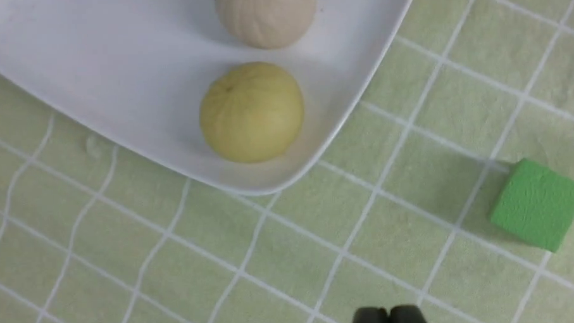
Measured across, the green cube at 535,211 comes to 3 cm.
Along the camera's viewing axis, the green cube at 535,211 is 27 cm out.
